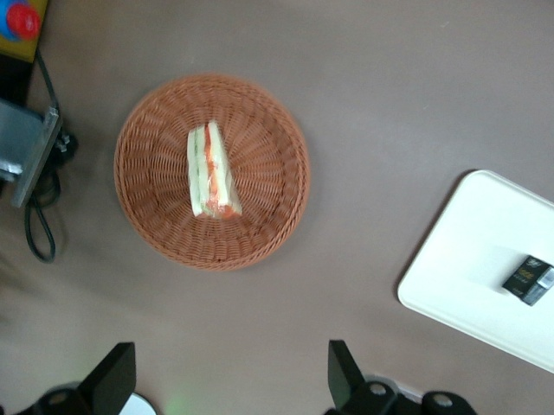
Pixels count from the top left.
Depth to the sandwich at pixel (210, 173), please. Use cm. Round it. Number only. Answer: 45
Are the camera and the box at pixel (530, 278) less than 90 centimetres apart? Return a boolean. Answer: True
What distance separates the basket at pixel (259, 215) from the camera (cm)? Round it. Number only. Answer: 55
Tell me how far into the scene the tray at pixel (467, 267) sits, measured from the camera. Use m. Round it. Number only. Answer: 0.58
